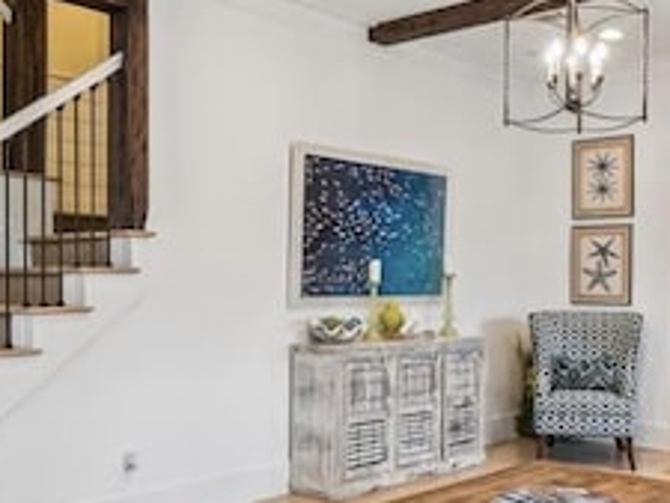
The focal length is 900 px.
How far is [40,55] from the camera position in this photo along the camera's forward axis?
5.47m

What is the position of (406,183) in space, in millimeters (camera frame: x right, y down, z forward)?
(481, -441, 5846)

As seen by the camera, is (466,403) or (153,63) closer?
(153,63)

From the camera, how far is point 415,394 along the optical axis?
17.5ft

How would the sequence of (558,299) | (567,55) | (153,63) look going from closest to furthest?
(567,55), (153,63), (558,299)

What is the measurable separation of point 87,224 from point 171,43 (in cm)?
131

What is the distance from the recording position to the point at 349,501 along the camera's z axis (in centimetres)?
486

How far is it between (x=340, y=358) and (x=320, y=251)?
2.25 ft

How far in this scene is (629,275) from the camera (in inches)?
254

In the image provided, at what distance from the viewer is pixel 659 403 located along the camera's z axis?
6.24m

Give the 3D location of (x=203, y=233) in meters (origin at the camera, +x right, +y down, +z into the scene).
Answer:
(-0.66, -0.09, 4.76)

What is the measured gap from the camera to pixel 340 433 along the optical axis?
16.1 ft

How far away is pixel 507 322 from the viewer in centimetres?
674

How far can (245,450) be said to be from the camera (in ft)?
16.1

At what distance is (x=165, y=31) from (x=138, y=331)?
150 centimetres

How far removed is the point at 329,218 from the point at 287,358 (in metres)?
0.86

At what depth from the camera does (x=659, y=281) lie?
6284mm

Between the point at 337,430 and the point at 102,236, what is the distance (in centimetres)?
160

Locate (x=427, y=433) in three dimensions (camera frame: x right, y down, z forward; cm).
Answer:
(57, 110, 540)

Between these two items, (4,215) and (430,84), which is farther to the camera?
(430,84)

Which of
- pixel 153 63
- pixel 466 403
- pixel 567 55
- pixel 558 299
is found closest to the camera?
pixel 567 55

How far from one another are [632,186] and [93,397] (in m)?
4.12

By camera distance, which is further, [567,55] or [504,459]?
[504,459]
